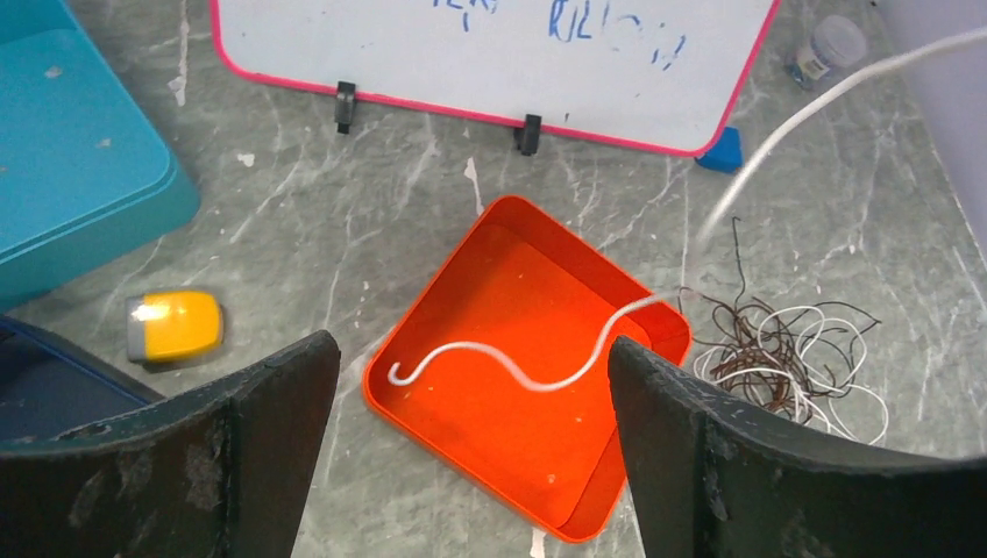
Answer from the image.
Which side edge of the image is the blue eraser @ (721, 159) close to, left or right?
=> right
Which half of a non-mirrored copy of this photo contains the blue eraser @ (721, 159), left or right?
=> right
